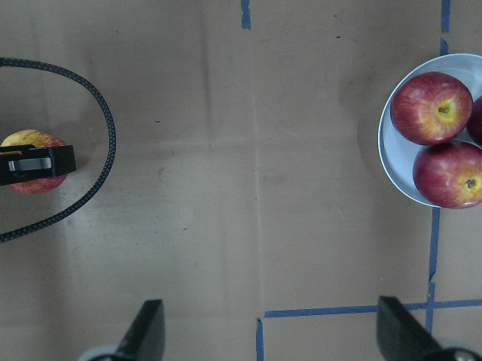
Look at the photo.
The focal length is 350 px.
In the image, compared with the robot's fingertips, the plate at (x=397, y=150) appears higher.
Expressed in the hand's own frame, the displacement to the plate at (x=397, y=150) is 18 centimetres to the right, 7 centimetres up and 28 centimetres forward.
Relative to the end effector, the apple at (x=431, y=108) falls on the right.
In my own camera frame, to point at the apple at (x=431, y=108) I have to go up.
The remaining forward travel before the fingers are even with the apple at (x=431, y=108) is 21 centimetres.
